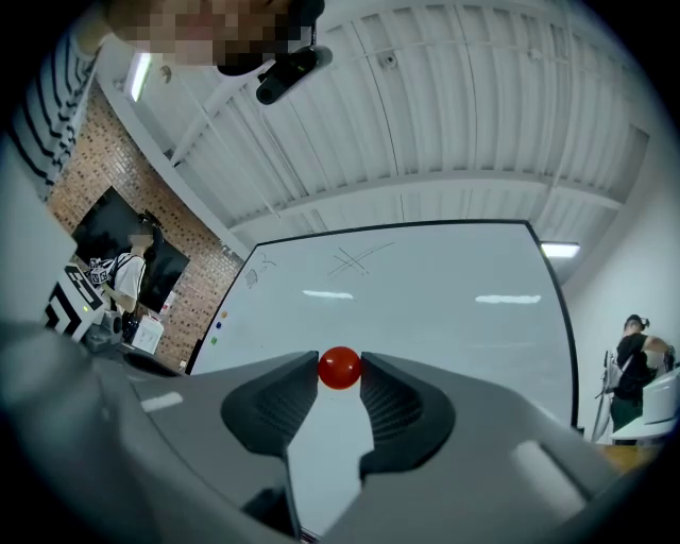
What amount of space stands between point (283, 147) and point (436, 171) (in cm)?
170.3

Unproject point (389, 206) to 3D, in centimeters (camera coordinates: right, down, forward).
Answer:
(59.7, -78.6, 186.4)

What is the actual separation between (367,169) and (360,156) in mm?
155

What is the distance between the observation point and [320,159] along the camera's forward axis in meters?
1.576

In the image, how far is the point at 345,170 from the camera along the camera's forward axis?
1626mm

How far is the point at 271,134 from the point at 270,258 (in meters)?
1.673

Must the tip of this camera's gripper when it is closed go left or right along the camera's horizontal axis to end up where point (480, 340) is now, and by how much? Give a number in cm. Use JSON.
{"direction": "right", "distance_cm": 28.0}

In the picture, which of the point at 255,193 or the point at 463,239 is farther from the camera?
the point at 255,193

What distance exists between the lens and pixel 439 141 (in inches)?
45.34

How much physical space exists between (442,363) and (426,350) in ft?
0.134

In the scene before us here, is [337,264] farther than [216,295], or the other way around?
[216,295]

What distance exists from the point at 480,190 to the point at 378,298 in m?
2.015

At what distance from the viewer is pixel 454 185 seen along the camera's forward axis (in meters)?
1.334

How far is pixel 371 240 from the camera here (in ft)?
1.707

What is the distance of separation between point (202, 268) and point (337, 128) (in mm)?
2742

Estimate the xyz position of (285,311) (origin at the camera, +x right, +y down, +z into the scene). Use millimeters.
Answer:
(-172, 129, 471)

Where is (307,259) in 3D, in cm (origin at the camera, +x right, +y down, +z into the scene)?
(-12.4, -3.8, 58.3)

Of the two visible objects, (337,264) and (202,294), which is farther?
(202,294)

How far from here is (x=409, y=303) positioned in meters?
0.349

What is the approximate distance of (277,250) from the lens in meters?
0.710

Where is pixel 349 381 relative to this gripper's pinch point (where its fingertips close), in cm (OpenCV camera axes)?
(1.2, 2.4, -0.9)

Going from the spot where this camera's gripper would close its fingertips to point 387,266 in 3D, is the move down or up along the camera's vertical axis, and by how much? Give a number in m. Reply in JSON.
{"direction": "up", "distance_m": 0.064}

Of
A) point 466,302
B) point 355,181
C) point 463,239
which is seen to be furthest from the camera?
point 355,181

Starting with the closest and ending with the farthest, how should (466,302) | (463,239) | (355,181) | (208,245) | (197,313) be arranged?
(466,302)
(463,239)
(355,181)
(197,313)
(208,245)

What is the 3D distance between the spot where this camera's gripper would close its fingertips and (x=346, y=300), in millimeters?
314

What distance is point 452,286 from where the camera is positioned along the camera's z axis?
0.330 meters

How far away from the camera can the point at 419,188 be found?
4.823ft
